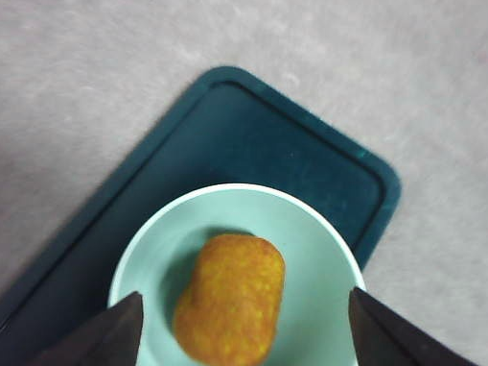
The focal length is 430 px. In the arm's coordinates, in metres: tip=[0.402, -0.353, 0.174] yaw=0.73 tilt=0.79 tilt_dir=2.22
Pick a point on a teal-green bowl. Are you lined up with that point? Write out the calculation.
Teal-green bowl: at (322, 284)
Where the gripper would land, going straight down: (236, 340)
Error right in the picture ≈ 0.047 m
Error up in the picture ≈ 0.032 m
Picture right, in the arm's axes = (cos(yaw), sin(yaw)) = (cos(0.73), sin(0.73)) = (0.745, 0.667)
Picture up, in the arm's axes = (-sin(yaw), cos(yaw)) = (-0.667, 0.745)
Move = error right * picture right + error up * picture up = 0.047 * (0.745, 0.667) + 0.032 * (-0.667, 0.745) = (0.014, 0.055) m
Goal = tip + move = (0.402, -0.353) + (0.014, 0.055) = (0.416, -0.298) m
Length of the move = sqrt(0.014^2 + 0.055^2) = 0.057 m
Lined up (within 0.02 m)? 0.057 >= 0.02, so no
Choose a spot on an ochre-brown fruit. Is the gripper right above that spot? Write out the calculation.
Ochre-brown fruit: at (229, 301)
Where the gripper would land, going straight down: (236, 340)
Error right in the picture ≈ -0.004 m
Error up in the picture ≈ 0.018 m
Picture right, in the arm's axes = (cos(yaw), sin(yaw)) = (cos(0.73), sin(0.73)) = (0.745, 0.667)
Picture up, in the arm's axes = (-sin(yaw), cos(yaw)) = (-0.667, 0.745)
Move = error right * picture right + error up * picture up = -0.004 * (0.745, 0.667) + 0.018 * (-0.667, 0.745) = (-0.015, 0.011) m
Goal = tip + move = (0.402, -0.353) + (-0.015, 0.011) = (0.387, -0.342) m
Length of the move = sqrt((-0.015)^2 + 0.011^2) = 0.019 m
Lined up (within 0.02 m)? 0.019 < 0.02, so yes
